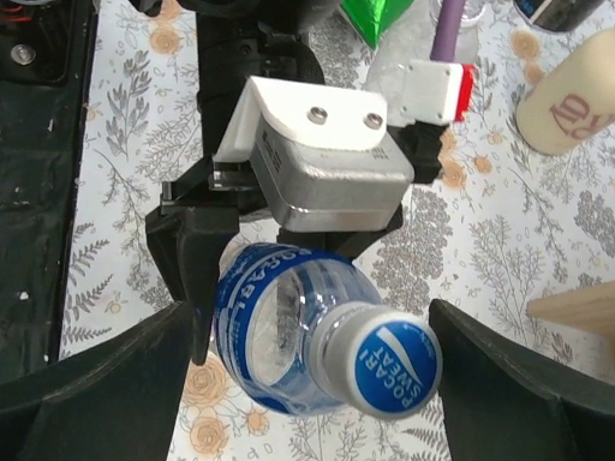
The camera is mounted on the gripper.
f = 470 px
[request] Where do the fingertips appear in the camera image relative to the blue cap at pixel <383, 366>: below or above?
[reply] above
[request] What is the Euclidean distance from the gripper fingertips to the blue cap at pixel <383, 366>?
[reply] about 35mm
